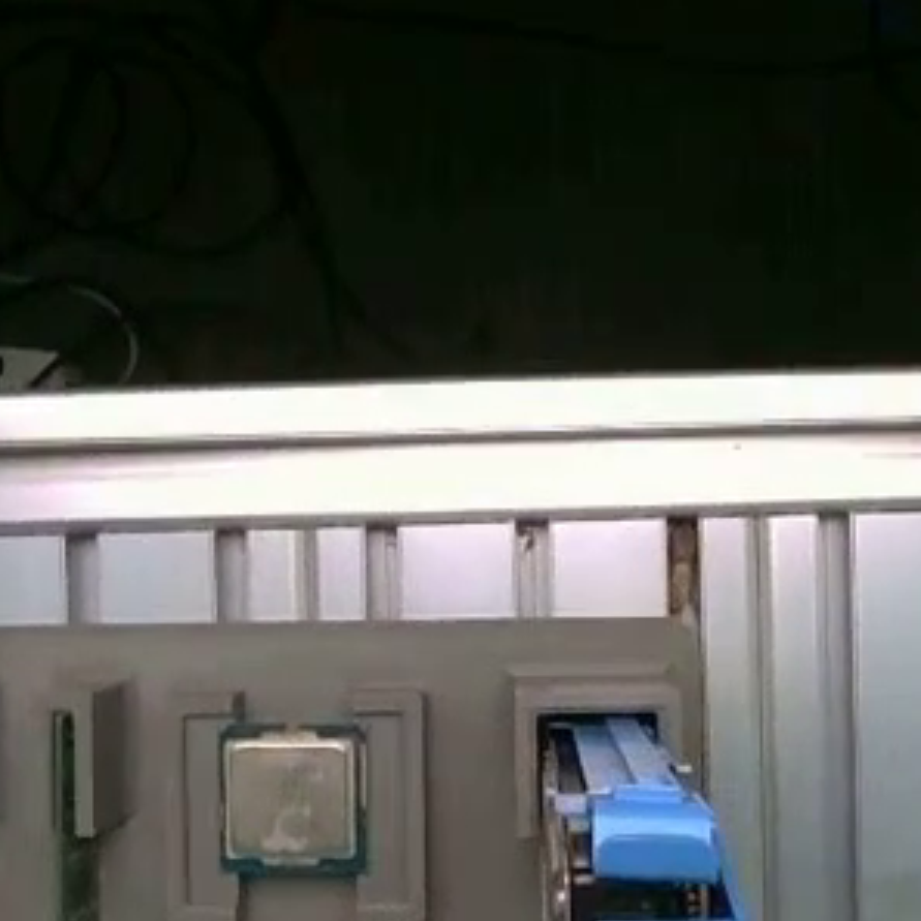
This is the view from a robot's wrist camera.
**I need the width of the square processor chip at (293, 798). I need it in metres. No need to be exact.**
0.04 m

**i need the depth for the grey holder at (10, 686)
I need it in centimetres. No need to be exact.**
31 cm

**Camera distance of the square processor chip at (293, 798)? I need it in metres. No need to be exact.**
0.30 m

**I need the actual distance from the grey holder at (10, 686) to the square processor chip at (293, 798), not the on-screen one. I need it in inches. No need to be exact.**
3 in

